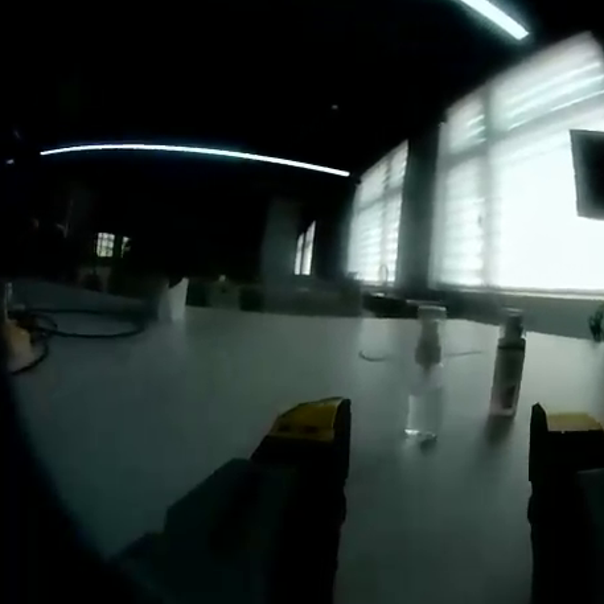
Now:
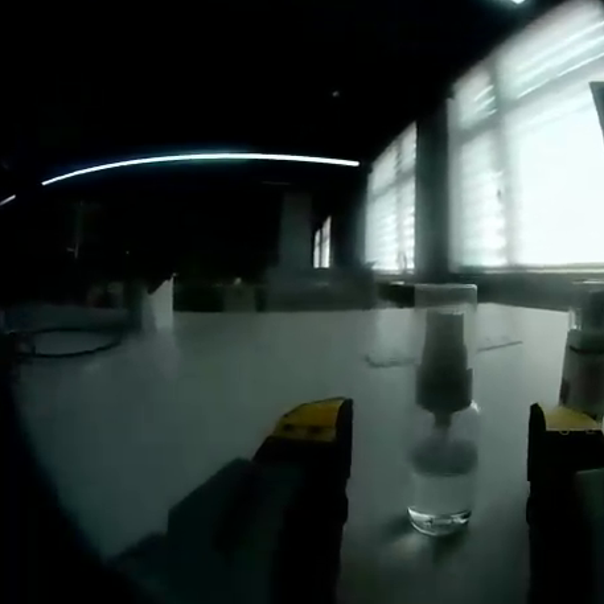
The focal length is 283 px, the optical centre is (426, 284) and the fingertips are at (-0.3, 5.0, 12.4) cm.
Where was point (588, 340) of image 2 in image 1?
[509, 344]
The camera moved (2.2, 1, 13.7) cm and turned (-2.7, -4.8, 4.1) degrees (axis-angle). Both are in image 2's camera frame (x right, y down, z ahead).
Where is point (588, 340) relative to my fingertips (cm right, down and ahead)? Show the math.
In image 1: (509, 344)
Lens distortion: too large to triangulate
Depth by eye ≈ 14.0 cm
Right of the camera ≈ 9.2 cm
Down from the camera ≈ 3.2 cm
From the fingertips = (right, down, depth) − fingertips = (9.2, 3.2, 14.0) − (-0.3, 5.0, 12.4) = (9.5, -1.8, 1.6) cm
Is that point where the fingertips would close? no
